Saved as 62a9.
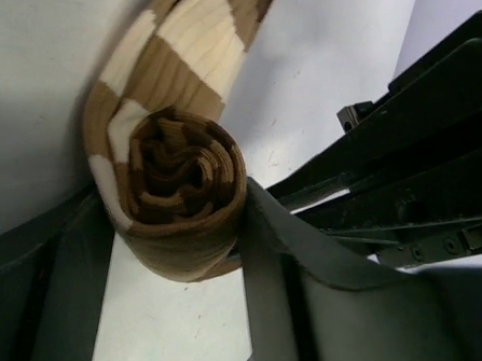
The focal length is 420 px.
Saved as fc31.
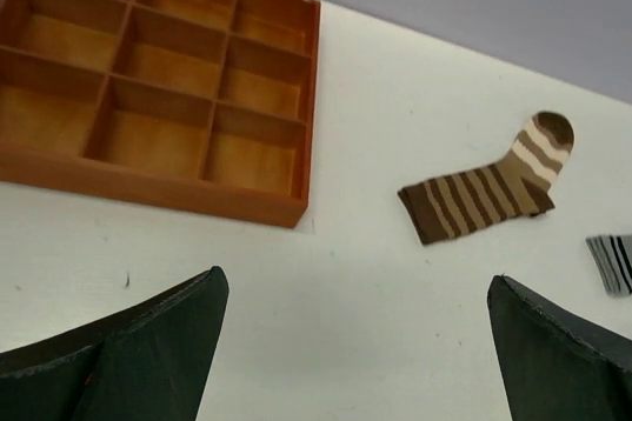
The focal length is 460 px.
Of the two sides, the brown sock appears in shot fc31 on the right.
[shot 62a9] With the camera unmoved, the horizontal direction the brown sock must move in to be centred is right.
